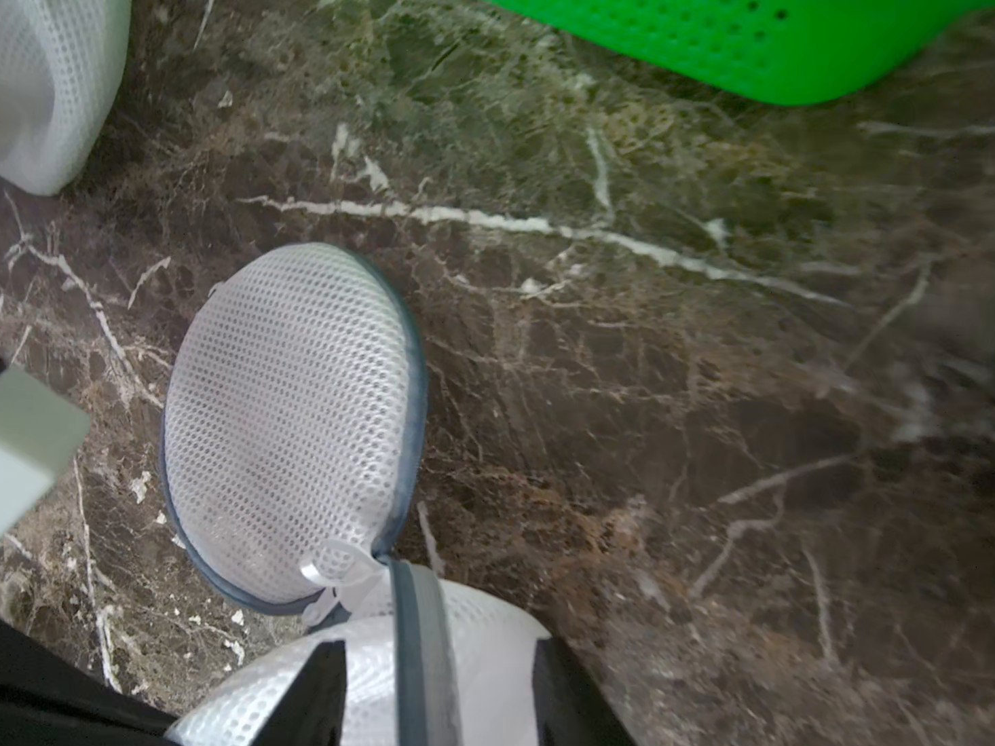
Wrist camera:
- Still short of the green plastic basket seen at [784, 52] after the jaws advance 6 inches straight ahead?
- No.
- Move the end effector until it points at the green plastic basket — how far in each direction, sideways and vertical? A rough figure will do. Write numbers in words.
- Four inches to the right, five inches up.
